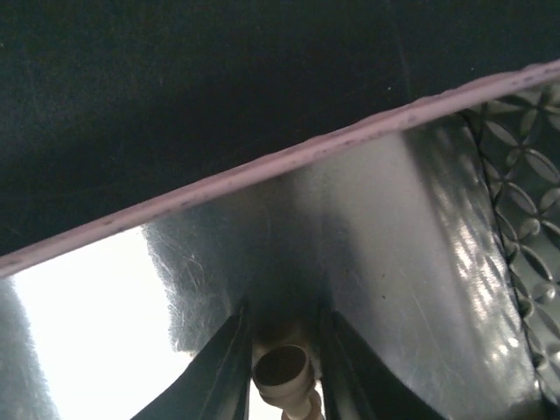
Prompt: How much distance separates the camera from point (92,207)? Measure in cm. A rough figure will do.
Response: The camera is 9 cm from point (92,207).

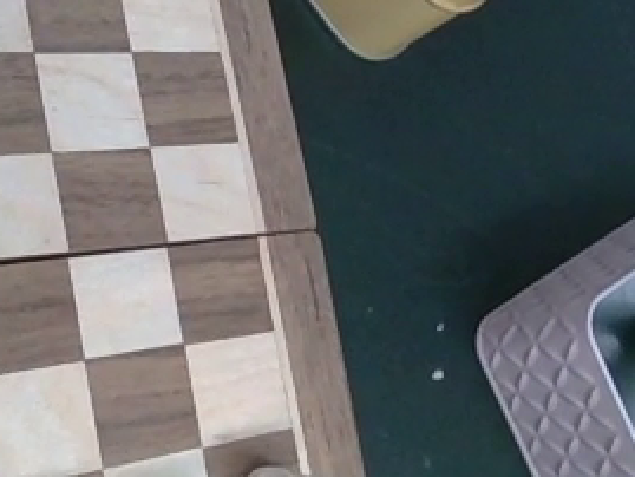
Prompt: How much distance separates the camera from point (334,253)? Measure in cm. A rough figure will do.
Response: The camera is 33 cm from point (334,253).

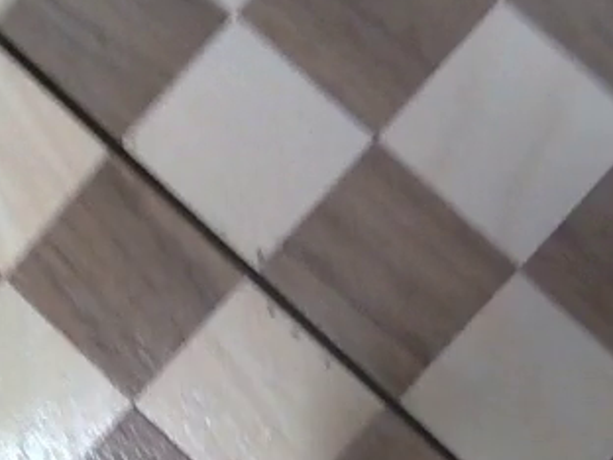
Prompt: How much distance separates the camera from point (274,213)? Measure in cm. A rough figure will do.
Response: The camera is 12 cm from point (274,213).

